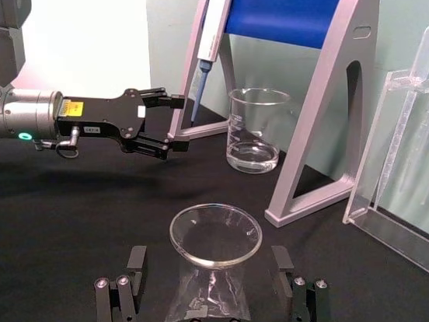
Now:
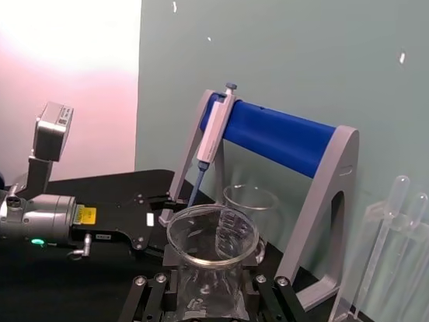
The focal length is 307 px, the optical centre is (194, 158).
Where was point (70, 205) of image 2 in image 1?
[52, 96]
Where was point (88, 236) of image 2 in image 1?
[75, 128]
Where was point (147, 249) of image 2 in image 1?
[137, 138]
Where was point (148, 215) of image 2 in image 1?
[140, 107]
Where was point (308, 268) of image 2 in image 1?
[325, 172]
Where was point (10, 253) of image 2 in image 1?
[19, 168]
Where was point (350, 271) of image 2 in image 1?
[368, 156]
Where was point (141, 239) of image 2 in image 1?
[130, 129]
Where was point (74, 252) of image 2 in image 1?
[61, 143]
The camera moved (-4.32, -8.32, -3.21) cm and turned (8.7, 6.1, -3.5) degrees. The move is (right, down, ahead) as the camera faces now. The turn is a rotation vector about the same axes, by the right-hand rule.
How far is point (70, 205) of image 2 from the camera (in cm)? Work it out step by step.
Same point in image 1: (52, 96)
Lens distortion: small
Corrected for the turn = (52, 96) rotated by (-8.7, -6.1, 3.5) degrees = (17, 132)
Disparity in y = 132 − 205 = -73 px
Pixels from centre = 132 − 158 = -26 px
Depth = (focal length × move down − pixels from centre × move ahead) ÷ disparity = (307 × (-8.32) − (-26) × (-3.21)) ÷ (-73) = (-2554.24 − 83.46) ÷ (-73) = -2637.7 ÷ (-73) = 36.1 cm
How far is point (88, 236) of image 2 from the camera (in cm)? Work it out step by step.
Same point in image 1: (75, 128)
Lens distortion: small
Corrected for the turn = (75, 128) rotated by (-8.7, -6.1, 3.5) degrees = (37, 166)
Disparity in y = 166 − 236 = -70 px
Pixels from centre = 166 − 158 = 8 px
Depth = (focal length × move down − pixels from centre × move ahead) ÷ disparity = (307 × (-8.32) − 8 × (-3.21)) ÷ (-70) = (-2554.24 − (-25.68)) ÷ (-70) = -2528.56 ÷ (-70) = 36.1 cm
